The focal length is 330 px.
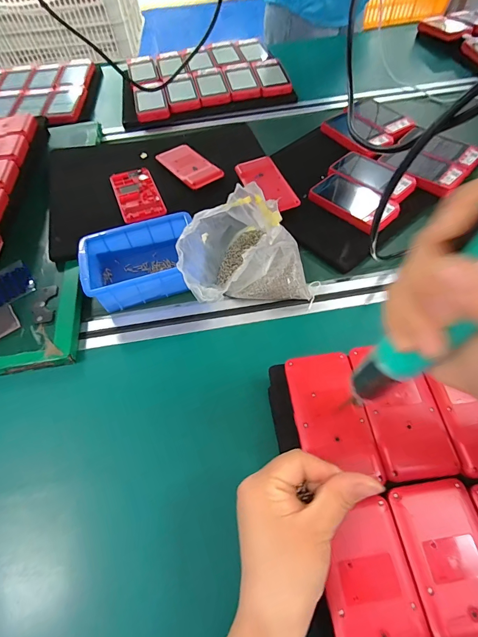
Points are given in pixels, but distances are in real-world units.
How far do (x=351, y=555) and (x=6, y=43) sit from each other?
80.86 inches

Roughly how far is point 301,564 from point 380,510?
0.316ft

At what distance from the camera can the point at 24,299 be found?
0.43m

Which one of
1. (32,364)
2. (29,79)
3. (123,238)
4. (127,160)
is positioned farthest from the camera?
(29,79)

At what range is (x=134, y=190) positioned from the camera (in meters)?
0.52

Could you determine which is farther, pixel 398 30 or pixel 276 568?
pixel 398 30

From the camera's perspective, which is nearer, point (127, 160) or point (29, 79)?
point (127, 160)

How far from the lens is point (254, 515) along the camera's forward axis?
8.28 inches

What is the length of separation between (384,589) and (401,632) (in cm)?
2.4

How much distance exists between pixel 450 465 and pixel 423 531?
55mm

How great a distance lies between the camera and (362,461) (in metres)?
0.28

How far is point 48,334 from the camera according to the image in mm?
397

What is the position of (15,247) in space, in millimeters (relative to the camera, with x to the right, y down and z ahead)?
(-318, -100, 473)

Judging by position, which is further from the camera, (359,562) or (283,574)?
(359,562)

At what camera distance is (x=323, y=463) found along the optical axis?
0.23 meters

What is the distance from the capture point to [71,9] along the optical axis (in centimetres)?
128.0

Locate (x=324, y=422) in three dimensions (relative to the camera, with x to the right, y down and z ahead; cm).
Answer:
(7.5, 9.1, 29.4)

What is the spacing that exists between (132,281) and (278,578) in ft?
1.07

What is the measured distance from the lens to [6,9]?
4.322 ft

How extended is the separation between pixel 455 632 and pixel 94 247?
50.2 centimetres

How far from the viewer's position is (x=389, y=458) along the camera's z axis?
276 millimetres

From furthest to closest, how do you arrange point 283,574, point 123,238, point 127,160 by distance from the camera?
point 127,160 > point 123,238 > point 283,574

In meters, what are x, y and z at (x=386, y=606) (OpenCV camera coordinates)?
(0.101, 0.198, 0.229)
